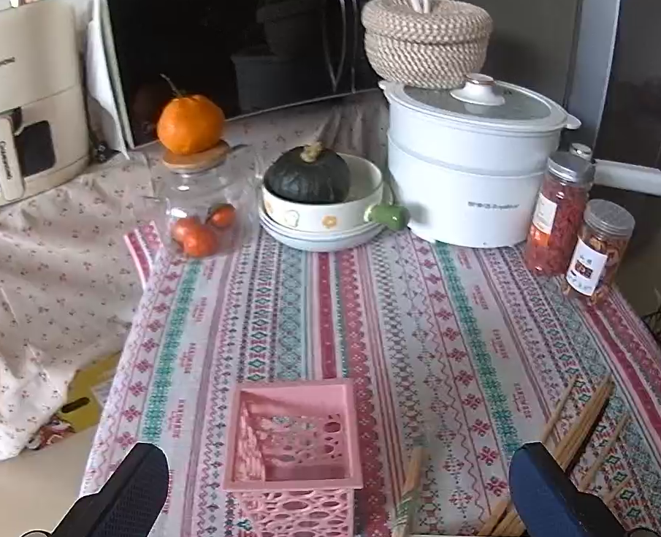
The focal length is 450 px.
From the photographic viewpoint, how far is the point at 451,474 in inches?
12.65

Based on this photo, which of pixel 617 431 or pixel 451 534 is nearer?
pixel 451 534

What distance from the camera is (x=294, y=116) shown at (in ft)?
2.48

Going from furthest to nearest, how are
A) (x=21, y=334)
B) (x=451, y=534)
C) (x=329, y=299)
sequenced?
(x=21, y=334) → (x=329, y=299) → (x=451, y=534)

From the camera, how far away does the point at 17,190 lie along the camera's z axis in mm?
496

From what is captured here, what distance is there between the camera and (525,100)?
54.7cm

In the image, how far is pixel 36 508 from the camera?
1.878ft

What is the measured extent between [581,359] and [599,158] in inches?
18.32

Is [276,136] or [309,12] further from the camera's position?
[276,136]

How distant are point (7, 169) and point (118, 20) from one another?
9.48 inches

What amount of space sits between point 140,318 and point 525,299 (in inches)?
17.64

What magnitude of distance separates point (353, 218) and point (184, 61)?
331 mm

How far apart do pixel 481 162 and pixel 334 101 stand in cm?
39.0

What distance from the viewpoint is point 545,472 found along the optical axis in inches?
3.39

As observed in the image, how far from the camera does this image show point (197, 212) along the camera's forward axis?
0.56 m

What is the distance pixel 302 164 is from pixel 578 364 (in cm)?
39.0

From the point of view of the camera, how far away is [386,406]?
382mm

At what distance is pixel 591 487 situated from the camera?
0.29 meters

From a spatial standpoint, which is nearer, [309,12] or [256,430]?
[256,430]

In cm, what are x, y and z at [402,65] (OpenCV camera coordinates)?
(8.9, -26.4, 53.3)

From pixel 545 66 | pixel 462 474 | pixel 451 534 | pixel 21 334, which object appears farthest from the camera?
pixel 545 66

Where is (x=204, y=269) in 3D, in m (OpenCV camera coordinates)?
(-0.159, -0.001, 0.550)

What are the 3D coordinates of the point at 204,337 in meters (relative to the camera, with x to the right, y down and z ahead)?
(-0.133, 0.070, 0.454)
